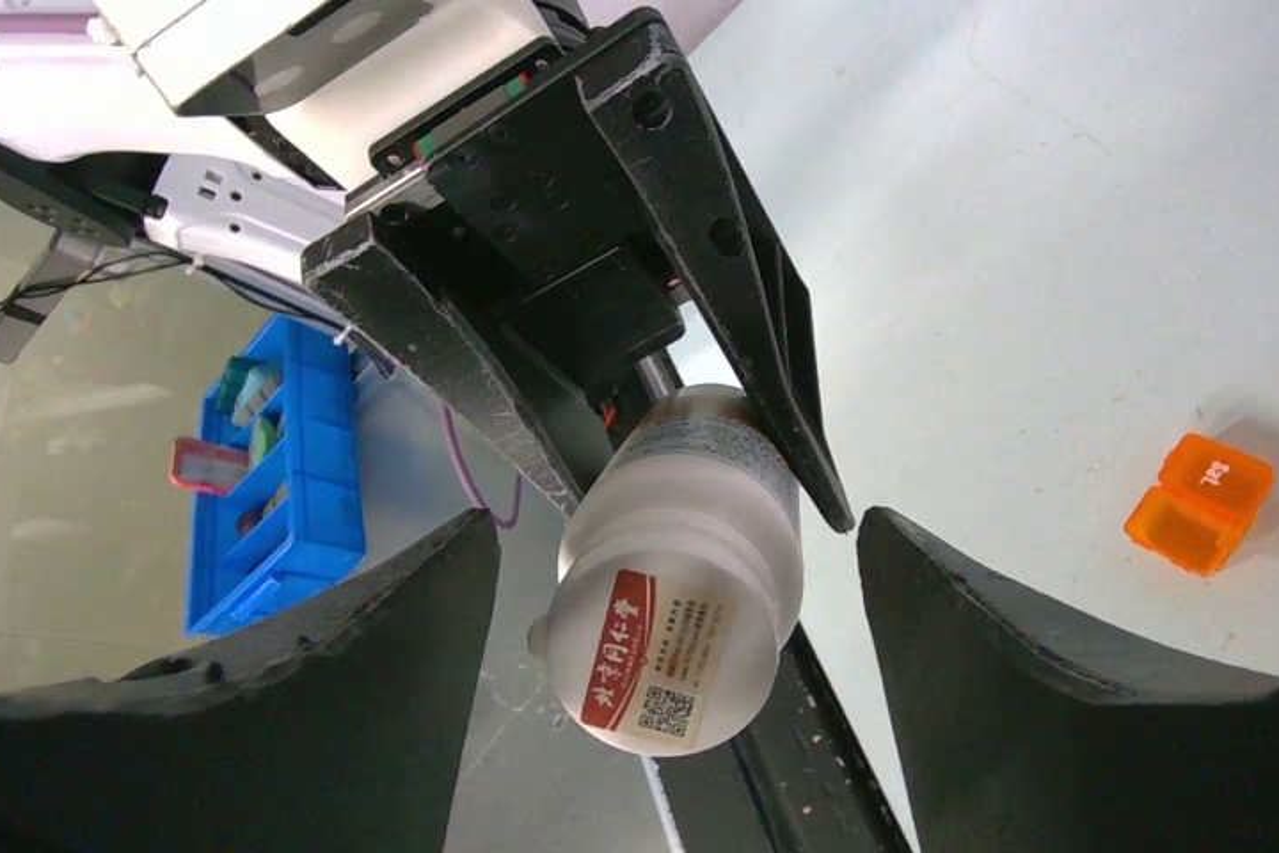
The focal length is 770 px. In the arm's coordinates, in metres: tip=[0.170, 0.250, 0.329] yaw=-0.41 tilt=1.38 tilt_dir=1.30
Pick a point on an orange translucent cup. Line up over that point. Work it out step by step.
Orange translucent cup: pixel (1201, 503)
Going straight down, the gripper lands at: (678, 517)
Offset right in the image ~ 0.088 m
Offset up in the image ~ 0.073 m
Image right, in the arm's axes = (cos(yaw), sin(yaw)) = (cos(-0.41), sin(-0.41)) = (0.917, -0.399)
Image up, in the arm's axes = (-sin(yaw), cos(yaw)) = (0.399, 0.917)
Move = offset right * image right + offset up * image up = 0.088 * (0.917, -0.399) + 0.073 * (0.399, 0.917) = (0.110, 0.032) m
Goal = tip + move = (0.170, 0.250) + (0.110, 0.032) = (0.280, 0.282) m
Length of the move = sqrt(0.110**2 + 0.032**2) = 0.115 m
Lined up to begin with (within 0.02 m)? 0.115 >= 0.02, so no
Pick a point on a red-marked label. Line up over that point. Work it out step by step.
Red-marked label: pixel (659, 649)
Going straight down, the gripper lands at: (678, 517)
Offset right in the image ~ 0.006 m (measured in the arm's xy plane; from this camera angle, the point appears left of the landing spot)
Offset up in the image ~ -0.028 m
Image right, in the arm's axes = (cos(yaw), sin(yaw)) = (cos(-0.41), sin(-0.41)) = (0.917, -0.399)
Image up, in the arm's axes = (-sin(yaw), cos(yaw)) = (0.399, 0.917)
Move = offset right * image right + offset up * image up = 0.006 * (0.917, -0.399) + (-0.028) * (0.399, 0.917) = (-0.006, -0.028) m
Goal = tip + move = (0.170, 0.250) + (-0.006, -0.028) = (0.164, 0.222) m
Length of the move = sqrt((-0.006)**2 + (-0.028)**2) = 0.029 m
Lined up to begin with (within 0.02 m)? 0.029 >= 0.02, so no
